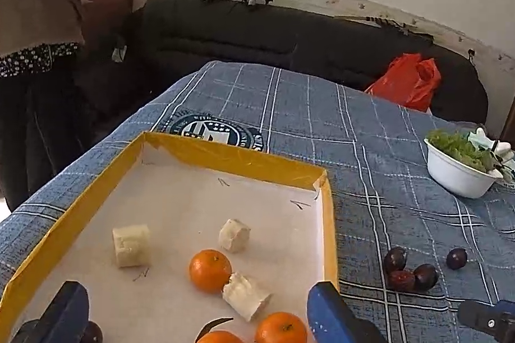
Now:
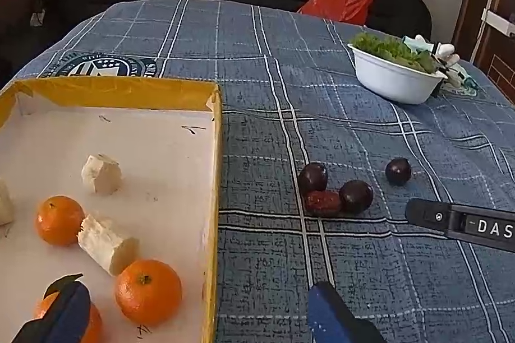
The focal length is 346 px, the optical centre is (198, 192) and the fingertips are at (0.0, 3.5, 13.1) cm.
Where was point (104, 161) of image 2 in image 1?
[241, 226]
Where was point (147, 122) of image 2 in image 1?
[261, 192]
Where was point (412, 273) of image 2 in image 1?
[460, 340]
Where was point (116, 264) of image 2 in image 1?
[257, 313]
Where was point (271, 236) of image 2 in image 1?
[362, 303]
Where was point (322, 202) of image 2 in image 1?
[402, 279]
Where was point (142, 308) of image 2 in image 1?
out of view
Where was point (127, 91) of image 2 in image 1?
[248, 162]
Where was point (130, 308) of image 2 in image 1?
out of view
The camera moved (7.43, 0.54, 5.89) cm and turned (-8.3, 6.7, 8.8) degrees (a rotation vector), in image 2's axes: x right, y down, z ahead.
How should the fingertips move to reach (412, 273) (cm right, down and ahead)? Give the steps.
Same point in image 1: (460, 340)
Lens distortion: too large to triangulate
Estimated depth ≈ 22.2 cm
Right of the camera ≈ 16.3 cm
Down from the camera ≈ 6.2 cm
Offset = (right, down, depth) - fingertips = (16.3, 6.2, 22.2) - (0.0, 3.5, 13.1) = (16.3, 2.7, 9.1) cm
Between the fingers? no
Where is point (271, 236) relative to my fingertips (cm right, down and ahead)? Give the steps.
Same point in image 1: (362, 303)
Lens distortion: too large to triangulate
Estimated depth ≈ 24.7 cm
Right of the camera = (x - centre x) × depth / focal length = (271 - 198) × 24.7 / 346 = 5.2 cm
Down from the camera = (y - centre y) × depth / focal length = (236 - 192) × 24.7 / 346 = 3.1 cm
Offset = (right, down, depth) - fingertips = (5.2, 3.1, 24.7) - (0.0, 3.5, 13.1) = (5.2, -0.4, 11.6) cm
Between the fingers? no
